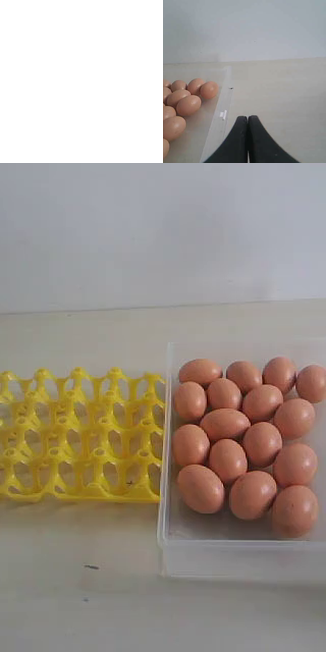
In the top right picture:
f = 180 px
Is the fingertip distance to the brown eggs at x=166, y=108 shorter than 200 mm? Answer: no
